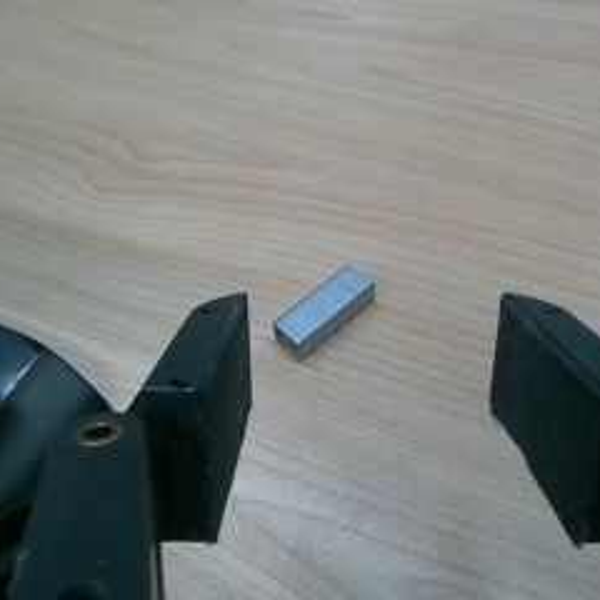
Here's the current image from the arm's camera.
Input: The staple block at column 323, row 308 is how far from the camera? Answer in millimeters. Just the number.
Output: 176
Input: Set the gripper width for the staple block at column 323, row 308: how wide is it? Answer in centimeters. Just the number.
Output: 1.5
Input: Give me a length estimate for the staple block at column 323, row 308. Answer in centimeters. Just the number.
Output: 3.6
